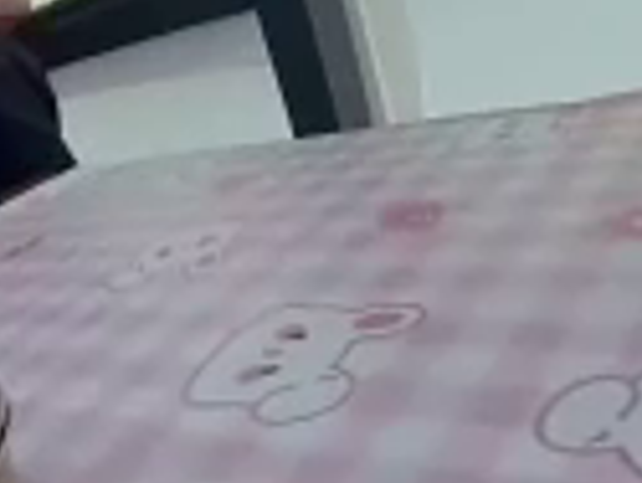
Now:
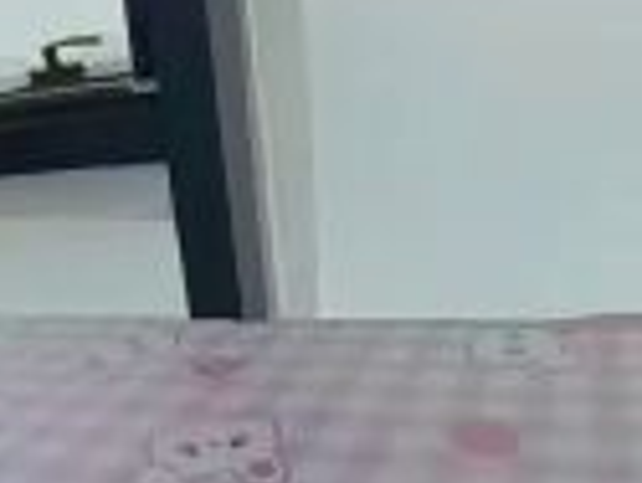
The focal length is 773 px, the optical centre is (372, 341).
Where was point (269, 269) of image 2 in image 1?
[372, 93]
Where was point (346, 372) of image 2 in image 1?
[334, 173]
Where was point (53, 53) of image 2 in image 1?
out of view
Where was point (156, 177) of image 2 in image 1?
[250, 24]
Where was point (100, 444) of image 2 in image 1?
[105, 256]
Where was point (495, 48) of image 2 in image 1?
out of view
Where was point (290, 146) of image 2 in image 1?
out of view
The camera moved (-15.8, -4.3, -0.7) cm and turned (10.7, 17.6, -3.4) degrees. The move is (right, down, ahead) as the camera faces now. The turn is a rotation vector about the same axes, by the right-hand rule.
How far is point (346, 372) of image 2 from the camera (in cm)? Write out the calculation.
Same point in image 1: (334, 173)
Lens distortion: small
Corrected for the turn = (334, 173) rotated by (-10.7, -17.6, 3.4) degrees = (94, 306)
Parallax in x = 94 − 346 = -252 px
Pixels from centre = 94 − 372 = -278 px
Depth = (focal length × move right − pixels from centre × move ahead) / parallax = (773 × (-15.8) − (-278) × (-0.7)) / (-252) = (-12213.4 − 194.6) / (-252) = -12408 / (-252) = 49.2 cm
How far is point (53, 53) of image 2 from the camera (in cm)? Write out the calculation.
Same point in image 1: out of view, so can't triangulate
Depth by eye ≈ 125.3 cm
